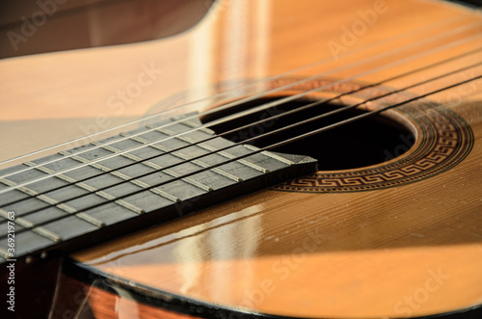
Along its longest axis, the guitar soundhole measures 0.087 meters.
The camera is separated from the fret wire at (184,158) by 0.343 meters.
